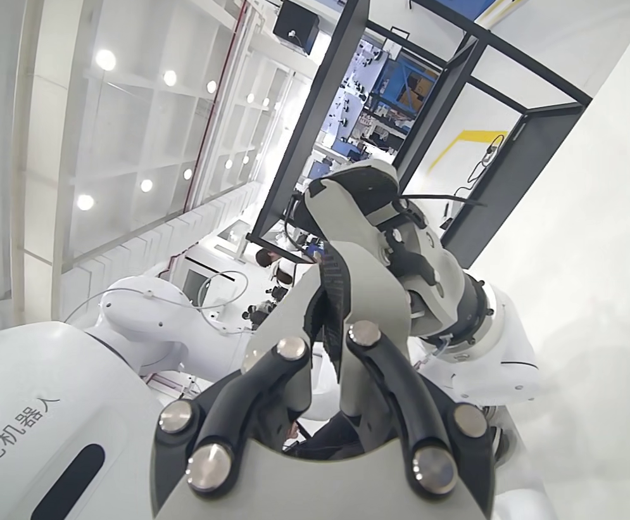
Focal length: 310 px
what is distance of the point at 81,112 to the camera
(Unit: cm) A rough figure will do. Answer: approximately 267 centimetres
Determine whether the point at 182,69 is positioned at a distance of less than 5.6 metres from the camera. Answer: yes
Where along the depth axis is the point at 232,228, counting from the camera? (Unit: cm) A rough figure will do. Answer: approximately 516 centimetres
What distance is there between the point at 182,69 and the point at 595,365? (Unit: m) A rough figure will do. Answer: approximately 4.47 metres
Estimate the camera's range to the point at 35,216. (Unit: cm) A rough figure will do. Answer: approximately 255 centimetres
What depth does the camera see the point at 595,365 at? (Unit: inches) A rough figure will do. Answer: approximately 11 inches
